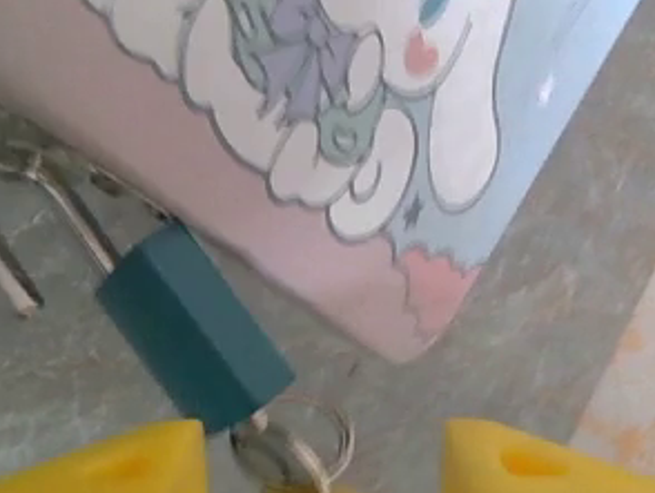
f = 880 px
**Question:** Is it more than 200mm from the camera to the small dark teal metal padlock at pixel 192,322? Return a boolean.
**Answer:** False

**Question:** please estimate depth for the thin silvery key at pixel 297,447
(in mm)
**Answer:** 115mm

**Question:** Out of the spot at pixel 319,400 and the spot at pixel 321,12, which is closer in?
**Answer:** The spot at pixel 321,12

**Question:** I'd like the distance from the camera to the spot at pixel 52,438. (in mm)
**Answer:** 214mm

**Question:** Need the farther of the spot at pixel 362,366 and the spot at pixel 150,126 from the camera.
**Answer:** The spot at pixel 362,366

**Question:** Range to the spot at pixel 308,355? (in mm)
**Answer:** 293mm

